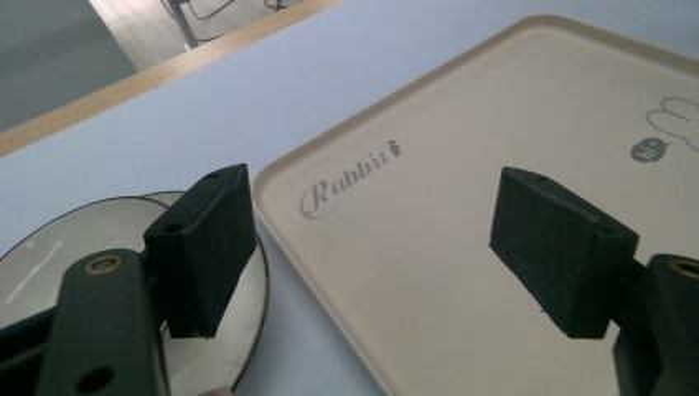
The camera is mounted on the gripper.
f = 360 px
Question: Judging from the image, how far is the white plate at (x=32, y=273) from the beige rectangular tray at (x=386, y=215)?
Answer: 21.6 centimeters

